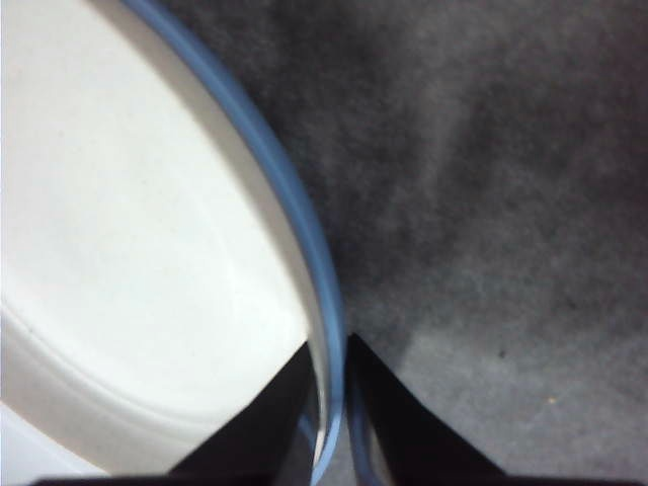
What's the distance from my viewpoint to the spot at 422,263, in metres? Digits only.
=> 0.114
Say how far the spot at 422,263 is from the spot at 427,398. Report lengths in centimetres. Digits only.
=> 4.6
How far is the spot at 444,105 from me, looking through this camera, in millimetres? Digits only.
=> 94
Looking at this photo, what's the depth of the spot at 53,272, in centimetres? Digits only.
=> 18.2
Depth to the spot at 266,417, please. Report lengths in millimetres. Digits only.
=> 81
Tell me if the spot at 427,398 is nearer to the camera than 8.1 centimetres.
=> Nope
